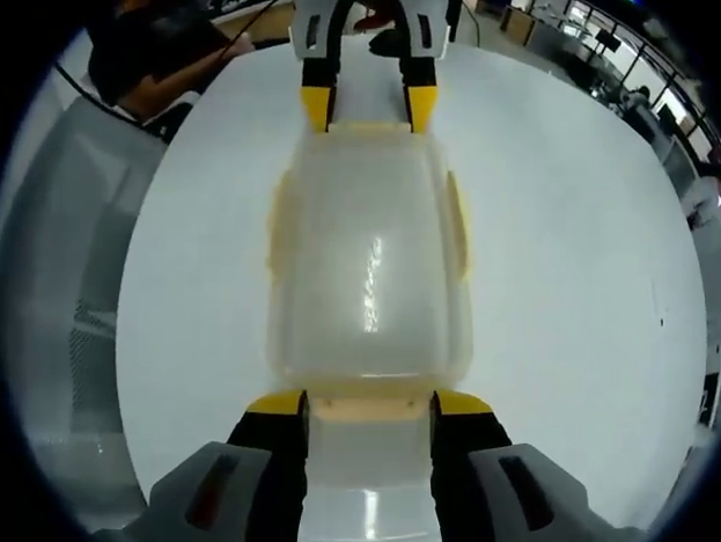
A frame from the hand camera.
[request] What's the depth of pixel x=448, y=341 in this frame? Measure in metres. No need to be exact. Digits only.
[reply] 0.13
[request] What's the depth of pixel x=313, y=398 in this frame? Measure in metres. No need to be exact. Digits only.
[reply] 0.12
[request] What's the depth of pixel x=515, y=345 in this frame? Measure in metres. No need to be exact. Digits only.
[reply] 0.12
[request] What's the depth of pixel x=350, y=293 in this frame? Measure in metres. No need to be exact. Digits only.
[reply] 0.14
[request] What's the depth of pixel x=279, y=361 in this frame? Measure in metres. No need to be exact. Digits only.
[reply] 0.13
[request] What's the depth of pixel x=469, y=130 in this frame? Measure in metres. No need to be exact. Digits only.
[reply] 0.18
